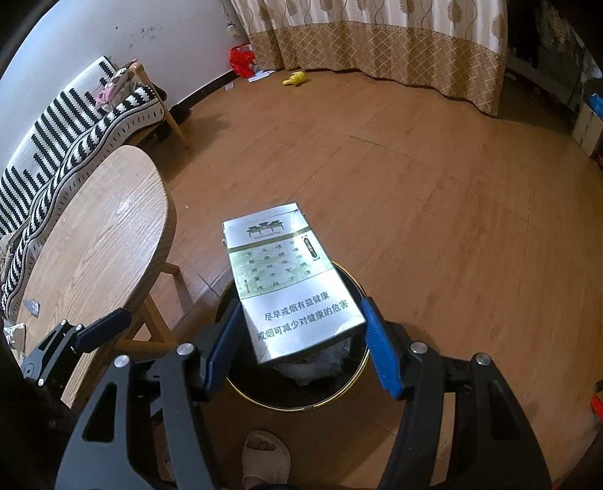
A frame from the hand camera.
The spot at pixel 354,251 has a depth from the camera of 63.7cm.
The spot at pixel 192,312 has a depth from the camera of 64.9cm.
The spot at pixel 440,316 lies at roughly 49.4cm from the camera.
